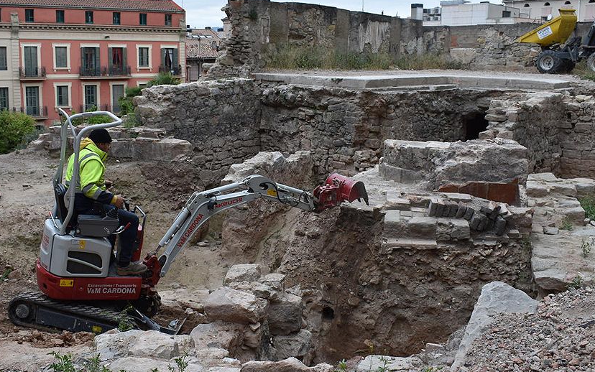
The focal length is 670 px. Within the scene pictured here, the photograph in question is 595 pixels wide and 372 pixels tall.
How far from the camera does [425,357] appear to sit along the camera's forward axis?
15.4 ft

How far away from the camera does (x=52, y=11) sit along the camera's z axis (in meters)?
34.4

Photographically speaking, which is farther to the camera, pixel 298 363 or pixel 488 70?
pixel 488 70

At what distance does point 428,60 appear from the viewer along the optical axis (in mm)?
18088

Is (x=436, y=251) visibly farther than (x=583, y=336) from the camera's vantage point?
Yes

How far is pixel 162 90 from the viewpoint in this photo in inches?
453

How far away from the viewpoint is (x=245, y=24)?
13.9 m

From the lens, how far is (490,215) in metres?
6.38

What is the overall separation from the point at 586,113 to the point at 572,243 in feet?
18.4

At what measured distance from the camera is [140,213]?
6.24 m

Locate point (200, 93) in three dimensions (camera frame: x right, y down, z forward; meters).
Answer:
(-1.74, -1.65, 11.90)

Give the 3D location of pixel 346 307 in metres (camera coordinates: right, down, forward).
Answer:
(0.48, 1.20, 6.78)

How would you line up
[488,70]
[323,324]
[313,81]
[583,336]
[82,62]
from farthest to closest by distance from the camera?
[82,62], [488,70], [313,81], [323,324], [583,336]

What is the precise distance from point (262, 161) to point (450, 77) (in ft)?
18.3

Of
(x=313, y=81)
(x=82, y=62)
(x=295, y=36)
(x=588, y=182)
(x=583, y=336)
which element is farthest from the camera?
(x=82, y=62)

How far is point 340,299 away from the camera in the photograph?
6822 mm

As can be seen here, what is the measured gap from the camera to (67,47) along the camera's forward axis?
35.0 meters

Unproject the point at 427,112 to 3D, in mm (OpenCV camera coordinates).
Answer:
(2358, -1344, 12320)

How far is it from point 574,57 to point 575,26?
1.53m

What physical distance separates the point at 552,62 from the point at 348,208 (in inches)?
420

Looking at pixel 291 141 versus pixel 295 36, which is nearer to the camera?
pixel 291 141

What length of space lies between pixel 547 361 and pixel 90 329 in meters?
3.80

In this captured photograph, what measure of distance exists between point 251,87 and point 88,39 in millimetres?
25464
